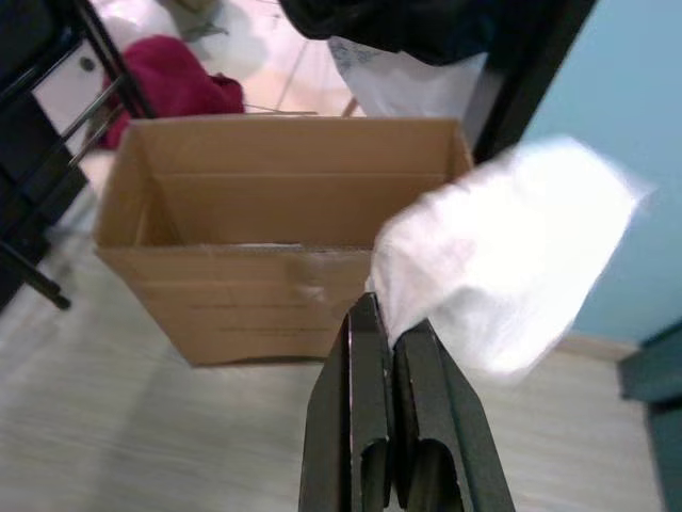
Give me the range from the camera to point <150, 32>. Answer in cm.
about 100 centimetres

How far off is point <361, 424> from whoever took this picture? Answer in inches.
about 3 inches

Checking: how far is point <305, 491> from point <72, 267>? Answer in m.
about 0.93 metres

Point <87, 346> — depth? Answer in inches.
about 31 inches

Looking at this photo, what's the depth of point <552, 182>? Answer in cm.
about 11 centimetres

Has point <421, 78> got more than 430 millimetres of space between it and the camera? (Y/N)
Y

